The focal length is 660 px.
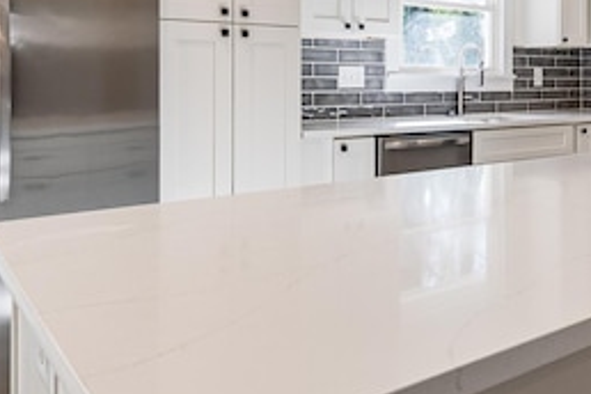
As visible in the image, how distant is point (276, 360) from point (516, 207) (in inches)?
30.0

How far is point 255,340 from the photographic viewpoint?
70 centimetres

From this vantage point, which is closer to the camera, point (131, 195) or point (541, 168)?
point (541, 168)

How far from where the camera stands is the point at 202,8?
260 cm

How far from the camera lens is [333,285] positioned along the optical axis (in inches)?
33.7

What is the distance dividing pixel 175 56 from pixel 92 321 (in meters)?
1.92

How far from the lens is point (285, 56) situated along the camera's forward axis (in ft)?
9.18

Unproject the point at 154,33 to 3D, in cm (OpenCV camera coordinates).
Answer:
(-48, -59, 244)

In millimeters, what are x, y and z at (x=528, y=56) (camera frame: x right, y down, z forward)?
(1637, -983, 4348)

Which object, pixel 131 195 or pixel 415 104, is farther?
pixel 415 104

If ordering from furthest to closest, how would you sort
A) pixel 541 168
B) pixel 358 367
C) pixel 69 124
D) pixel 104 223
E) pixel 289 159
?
pixel 289 159 > pixel 69 124 > pixel 541 168 > pixel 104 223 > pixel 358 367

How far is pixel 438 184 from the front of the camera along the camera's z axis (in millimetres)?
1537

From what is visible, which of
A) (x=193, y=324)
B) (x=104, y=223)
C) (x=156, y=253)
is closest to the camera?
(x=193, y=324)

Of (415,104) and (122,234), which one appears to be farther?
(415,104)

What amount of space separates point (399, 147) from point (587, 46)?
6.76ft

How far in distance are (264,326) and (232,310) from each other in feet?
0.23

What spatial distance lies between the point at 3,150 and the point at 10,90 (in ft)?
0.61

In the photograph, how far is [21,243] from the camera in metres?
1.16

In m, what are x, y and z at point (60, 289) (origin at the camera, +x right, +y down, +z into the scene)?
(-0.27, 0.10, 0.91)

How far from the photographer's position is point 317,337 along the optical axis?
691 mm

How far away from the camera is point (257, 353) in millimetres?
663

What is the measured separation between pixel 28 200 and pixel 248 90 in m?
0.86

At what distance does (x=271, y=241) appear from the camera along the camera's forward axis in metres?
1.09
